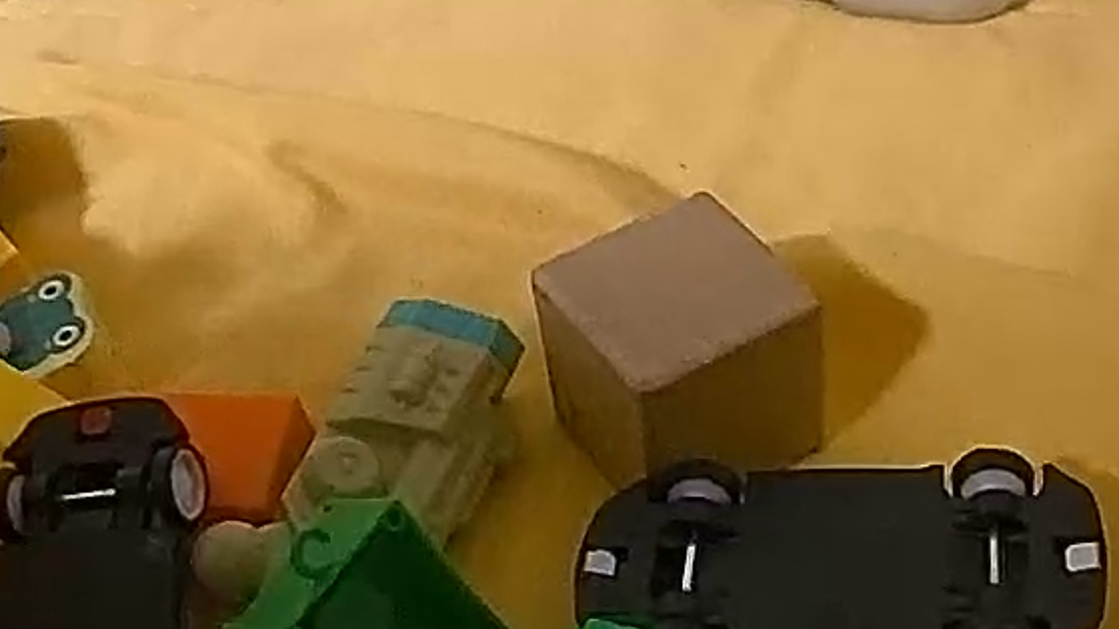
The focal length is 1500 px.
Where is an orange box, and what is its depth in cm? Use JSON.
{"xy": [253, 443], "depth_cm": 20.0}
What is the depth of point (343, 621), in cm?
16.2
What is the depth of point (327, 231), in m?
0.246
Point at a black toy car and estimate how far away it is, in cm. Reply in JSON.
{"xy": [963, 579], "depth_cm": 17.6}
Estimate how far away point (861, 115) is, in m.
0.256
